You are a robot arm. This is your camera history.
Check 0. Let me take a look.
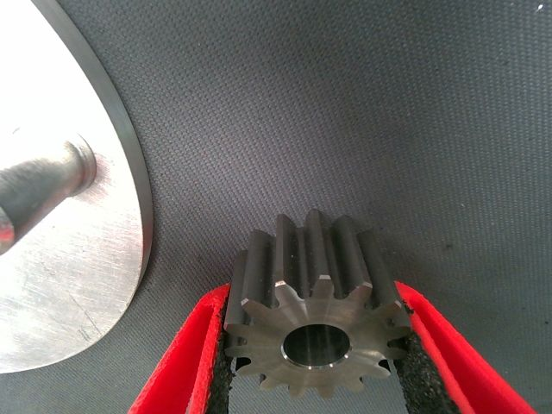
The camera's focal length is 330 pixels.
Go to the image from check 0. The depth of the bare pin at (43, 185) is 5.7 cm.
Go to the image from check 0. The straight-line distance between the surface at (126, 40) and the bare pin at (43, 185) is 3.3 cm.
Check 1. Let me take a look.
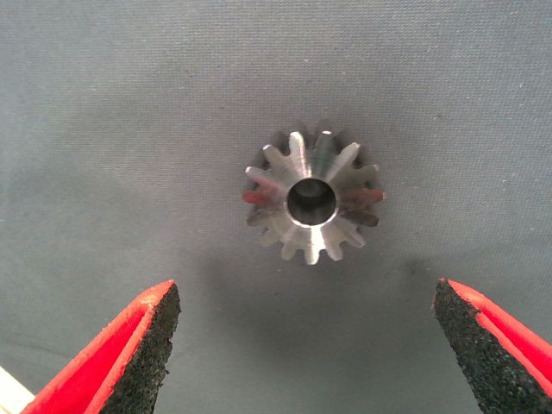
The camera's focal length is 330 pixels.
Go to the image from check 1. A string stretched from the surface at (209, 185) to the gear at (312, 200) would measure 4.1 cm.
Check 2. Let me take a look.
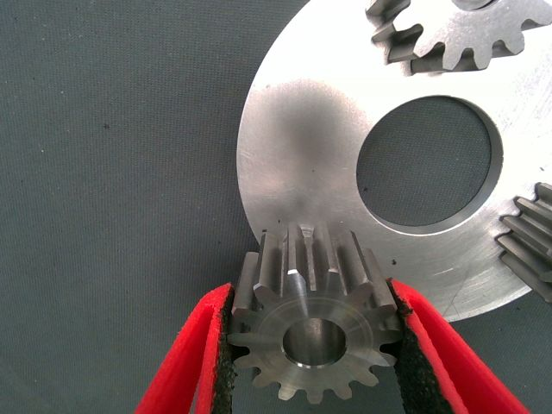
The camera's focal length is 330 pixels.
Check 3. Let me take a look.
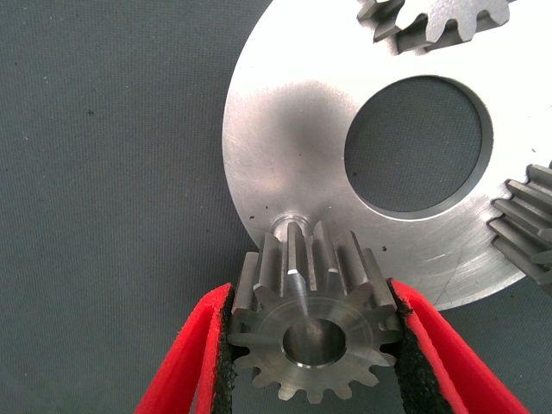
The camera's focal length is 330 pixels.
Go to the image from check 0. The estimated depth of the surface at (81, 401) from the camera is 13.4 cm.
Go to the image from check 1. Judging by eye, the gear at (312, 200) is 10.9 cm from the camera.
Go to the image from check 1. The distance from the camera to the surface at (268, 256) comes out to 13.6 cm.
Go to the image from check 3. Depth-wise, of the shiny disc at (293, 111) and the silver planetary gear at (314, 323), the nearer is the silver planetary gear.
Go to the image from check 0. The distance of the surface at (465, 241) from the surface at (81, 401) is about 15.5 cm.
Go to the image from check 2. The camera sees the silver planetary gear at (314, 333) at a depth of 8.6 cm.
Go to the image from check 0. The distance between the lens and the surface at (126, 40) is 6.6 cm.
